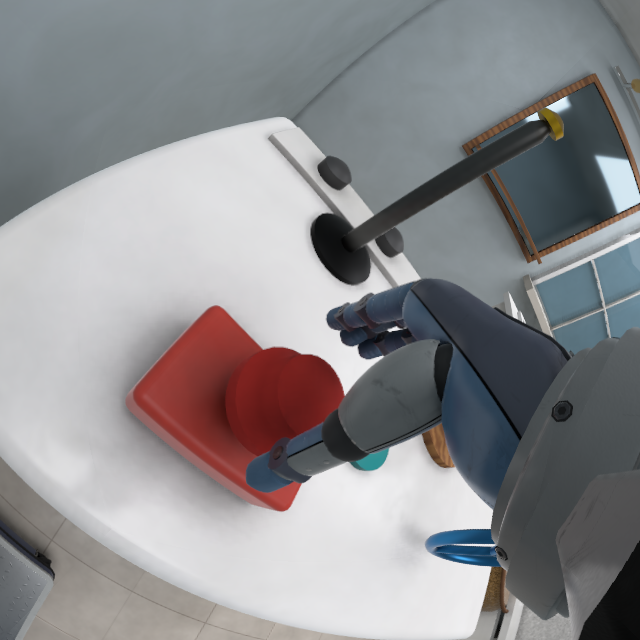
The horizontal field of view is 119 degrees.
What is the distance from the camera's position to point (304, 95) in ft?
5.486

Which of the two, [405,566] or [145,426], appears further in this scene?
[405,566]

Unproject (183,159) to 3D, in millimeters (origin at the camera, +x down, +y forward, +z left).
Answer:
(-173, 278, 147)

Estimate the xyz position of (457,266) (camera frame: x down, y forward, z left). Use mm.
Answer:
(-425, 2262, -1093)

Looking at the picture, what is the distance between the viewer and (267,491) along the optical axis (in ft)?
0.364

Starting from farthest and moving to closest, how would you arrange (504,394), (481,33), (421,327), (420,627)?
(481,33), (420,627), (421,327), (504,394)

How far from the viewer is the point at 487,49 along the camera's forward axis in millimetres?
1179

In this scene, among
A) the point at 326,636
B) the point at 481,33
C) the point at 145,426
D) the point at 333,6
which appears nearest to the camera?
the point at 145,426

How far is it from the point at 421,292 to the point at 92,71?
88.0 centimetres

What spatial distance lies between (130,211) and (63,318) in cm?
11.1

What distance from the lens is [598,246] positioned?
1.602 metres

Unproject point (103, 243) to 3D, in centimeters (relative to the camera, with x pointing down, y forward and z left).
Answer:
(-6.1, 19.7, 17.1)

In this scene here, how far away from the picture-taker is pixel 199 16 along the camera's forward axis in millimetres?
497

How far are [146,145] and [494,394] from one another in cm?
133.2

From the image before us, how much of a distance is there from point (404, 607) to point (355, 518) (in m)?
0.178

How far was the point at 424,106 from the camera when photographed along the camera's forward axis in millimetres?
1611

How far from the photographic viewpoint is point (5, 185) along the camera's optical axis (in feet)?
1.466

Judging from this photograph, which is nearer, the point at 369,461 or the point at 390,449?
the point at 369,461

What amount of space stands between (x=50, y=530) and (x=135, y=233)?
38.88 inches

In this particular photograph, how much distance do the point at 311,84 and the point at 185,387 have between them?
2.065 m

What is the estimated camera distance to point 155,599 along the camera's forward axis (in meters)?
0.611

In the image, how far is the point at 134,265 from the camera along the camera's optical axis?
21.3cm

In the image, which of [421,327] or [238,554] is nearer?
[421,327]
